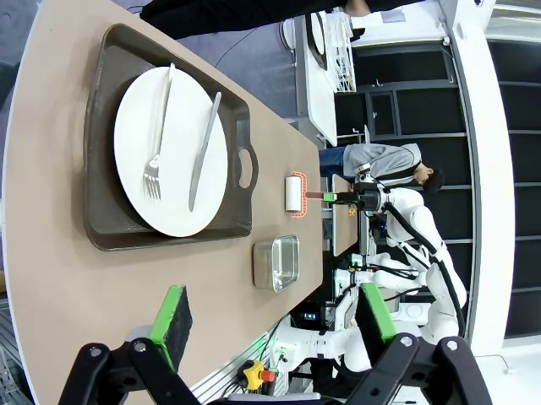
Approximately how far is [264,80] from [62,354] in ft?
8.763

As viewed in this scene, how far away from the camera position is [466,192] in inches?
144.34

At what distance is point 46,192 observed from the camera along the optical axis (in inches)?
10.40

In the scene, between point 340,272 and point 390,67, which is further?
point 390,67

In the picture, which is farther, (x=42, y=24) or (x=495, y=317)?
(x=495, y=317)

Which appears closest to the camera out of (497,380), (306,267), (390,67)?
(306,267)

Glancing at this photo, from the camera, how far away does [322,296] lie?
7.174 ft

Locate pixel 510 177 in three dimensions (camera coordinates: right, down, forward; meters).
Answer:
(3.198, -0.392, 3.179)

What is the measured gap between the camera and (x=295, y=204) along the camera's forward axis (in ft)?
2.913

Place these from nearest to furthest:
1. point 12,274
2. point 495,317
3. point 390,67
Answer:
1. point 12,274
2. point 495,317
3. point 390,67

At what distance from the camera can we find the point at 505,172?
3.212 meters

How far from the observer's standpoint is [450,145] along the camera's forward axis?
378.6cm

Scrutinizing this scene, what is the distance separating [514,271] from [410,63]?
338.3 centimetres

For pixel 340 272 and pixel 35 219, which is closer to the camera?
pixel 35 219

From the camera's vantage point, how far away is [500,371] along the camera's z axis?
268.5 centimetres

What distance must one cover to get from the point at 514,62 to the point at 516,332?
390.1 cm

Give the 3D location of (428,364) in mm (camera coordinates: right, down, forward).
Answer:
(59, 58, 92)

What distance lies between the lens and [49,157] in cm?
26.6

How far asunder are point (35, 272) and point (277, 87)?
292.4 cm

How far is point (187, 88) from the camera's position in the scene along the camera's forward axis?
457 mm

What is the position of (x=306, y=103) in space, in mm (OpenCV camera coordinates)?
(163, -462, 1310)

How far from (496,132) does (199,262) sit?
4331 millimetres

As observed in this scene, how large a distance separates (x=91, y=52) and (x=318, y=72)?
4.342ft
